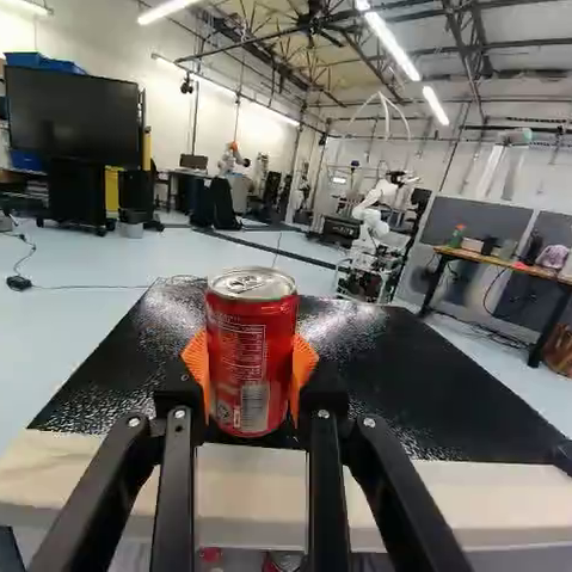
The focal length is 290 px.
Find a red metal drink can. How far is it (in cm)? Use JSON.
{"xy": [252, 357], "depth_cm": 16.9}
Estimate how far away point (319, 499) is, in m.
0.094
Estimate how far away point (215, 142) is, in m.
7.013
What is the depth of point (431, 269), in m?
3.129
